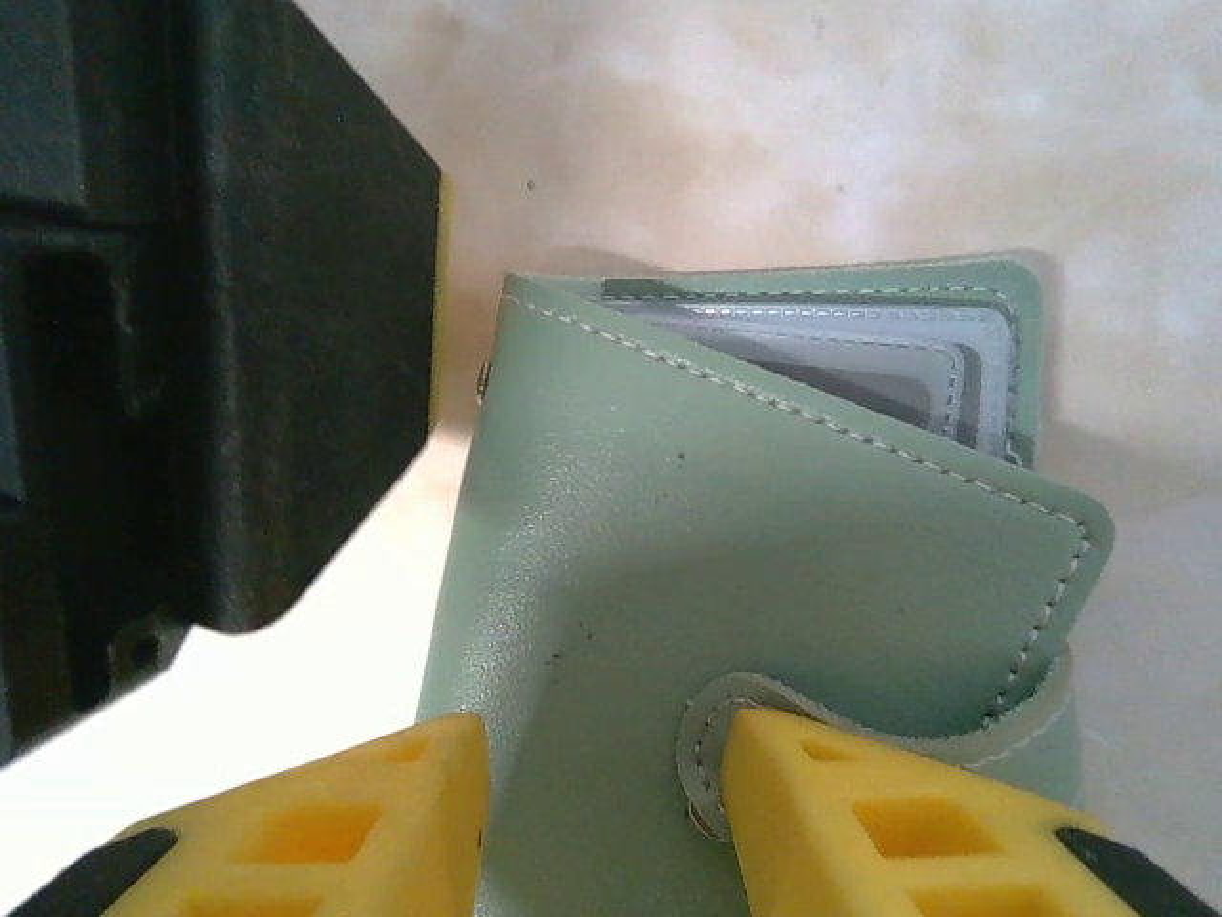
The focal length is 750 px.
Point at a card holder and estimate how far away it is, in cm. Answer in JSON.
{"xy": [762, 556], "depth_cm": 9.2}
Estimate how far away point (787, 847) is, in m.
0.072
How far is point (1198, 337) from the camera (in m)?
0.091
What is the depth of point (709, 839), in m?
0.095
